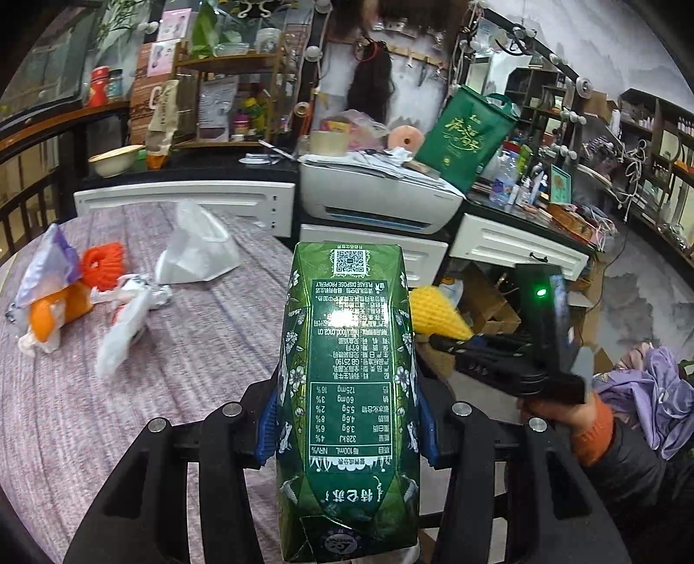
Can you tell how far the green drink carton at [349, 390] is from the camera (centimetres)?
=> 7.9 cm
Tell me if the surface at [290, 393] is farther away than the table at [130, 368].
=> no
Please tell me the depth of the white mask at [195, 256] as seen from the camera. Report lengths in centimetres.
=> 24.5 cm
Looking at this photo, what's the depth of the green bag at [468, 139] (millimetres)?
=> 632 mm
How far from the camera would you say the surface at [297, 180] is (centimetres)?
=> 60.3 cm
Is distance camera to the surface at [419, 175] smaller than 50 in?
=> yes
